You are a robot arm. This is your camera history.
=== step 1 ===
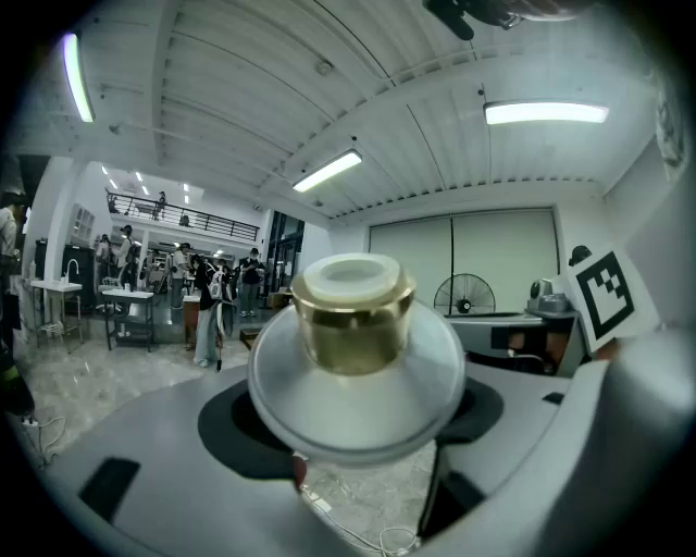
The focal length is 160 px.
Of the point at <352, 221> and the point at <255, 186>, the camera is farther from the point at <352, 221>.
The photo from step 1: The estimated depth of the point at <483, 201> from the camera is 200 cm.
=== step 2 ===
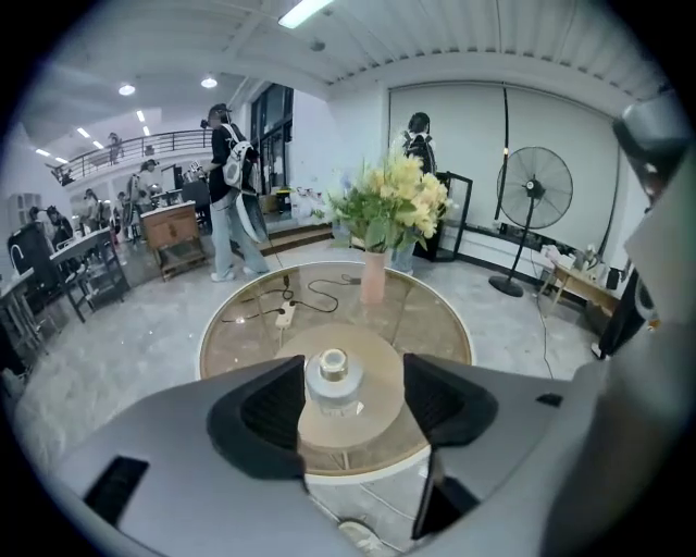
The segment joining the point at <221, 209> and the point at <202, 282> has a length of 75 cm.
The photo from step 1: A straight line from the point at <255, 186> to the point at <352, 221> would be 216 cm long.
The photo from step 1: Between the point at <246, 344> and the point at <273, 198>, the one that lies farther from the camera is the point at <273, 198>.
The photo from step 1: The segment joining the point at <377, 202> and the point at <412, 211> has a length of 75 cm.
